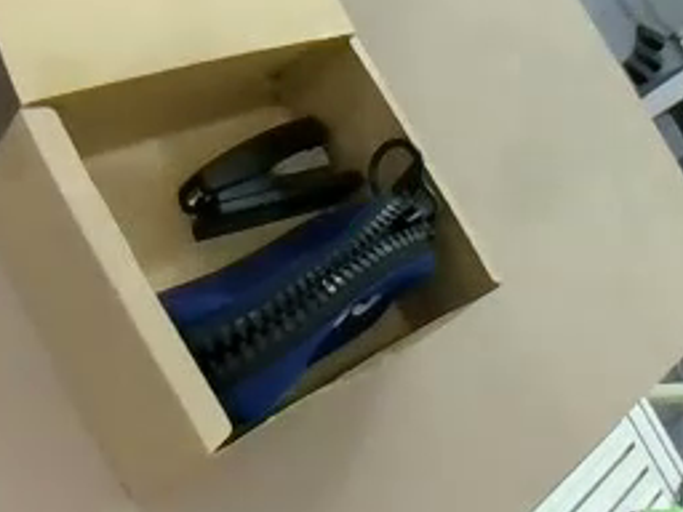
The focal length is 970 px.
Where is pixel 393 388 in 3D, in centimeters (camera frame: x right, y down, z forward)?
(3.3, 8.3, 60.5)

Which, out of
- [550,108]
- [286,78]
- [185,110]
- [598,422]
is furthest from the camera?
[550,108]

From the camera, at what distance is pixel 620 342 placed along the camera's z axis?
0.770 metres

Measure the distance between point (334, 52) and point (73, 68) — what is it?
0.643ft

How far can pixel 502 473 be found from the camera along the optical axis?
2.073 ft

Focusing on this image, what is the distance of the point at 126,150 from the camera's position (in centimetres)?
55.5

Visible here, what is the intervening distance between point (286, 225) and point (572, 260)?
285 mm

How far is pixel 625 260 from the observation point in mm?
825

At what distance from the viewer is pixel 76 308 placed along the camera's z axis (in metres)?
0.444

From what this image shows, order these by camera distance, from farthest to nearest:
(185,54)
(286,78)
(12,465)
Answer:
(286,78)
(185,54)
(12,465)

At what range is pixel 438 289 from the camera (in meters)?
0.592

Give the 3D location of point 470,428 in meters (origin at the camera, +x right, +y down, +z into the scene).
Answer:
(0.086, 0.114, 0.630)

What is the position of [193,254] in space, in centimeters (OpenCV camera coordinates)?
(-8.5, -0.1, 55.3)

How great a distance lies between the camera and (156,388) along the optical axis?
0.421m

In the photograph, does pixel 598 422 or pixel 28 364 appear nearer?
pixel 28 364

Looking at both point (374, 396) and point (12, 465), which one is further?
point (374, 396)

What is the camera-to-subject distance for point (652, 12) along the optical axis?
123.08 inches

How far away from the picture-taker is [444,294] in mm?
589

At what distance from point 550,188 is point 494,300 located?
0.151 m

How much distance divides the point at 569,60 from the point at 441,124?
23.8 centimetres

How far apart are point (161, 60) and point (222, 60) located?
1.65 inches

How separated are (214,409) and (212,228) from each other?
0.162 m

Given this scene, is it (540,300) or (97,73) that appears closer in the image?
(97,73)
